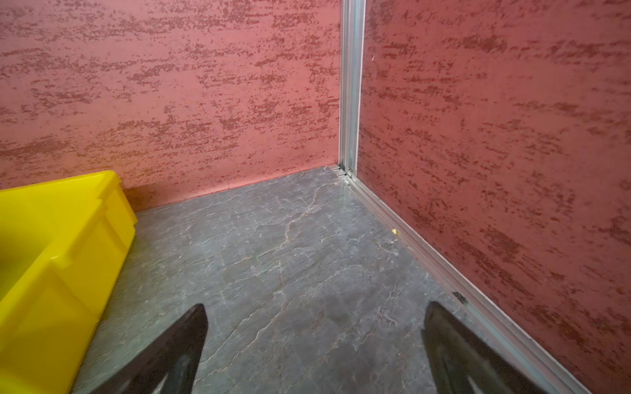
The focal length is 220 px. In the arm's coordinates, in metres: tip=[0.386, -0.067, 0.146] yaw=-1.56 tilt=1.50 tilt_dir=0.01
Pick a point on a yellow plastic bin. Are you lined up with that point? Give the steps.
Yellow plastic bin: at (66, 292)
Where the gripper would land if it went straight down: below the image
Offset right in the image ≈ -0.223 m
Offset up in the image ≈ 0.074 m
Image right, in the arm's axes = (cos(yaw), sin(yaw)) = (cos(-1.56), sin(-1.56)) = (0.011, -1.000)
Image up, in the arm's axes = (-sin(yaw), cos(yaw)) = (1.000, 0.011)
Move = offset right × image right + offset up × image up = -0.223 × (0.011, -1.000) + 0.074 × (1.000, 0.011) = (0.072, 0.224) m
New position = tip + move = (0.386, -0.067) + (0.072, 0.224) = (0.458, 0.157) m
Length of the move = √(0.072² + 0.224²) = 0.235 m
Lined up (within 0.02 m)? 0.235 ≥ 0.02, so no
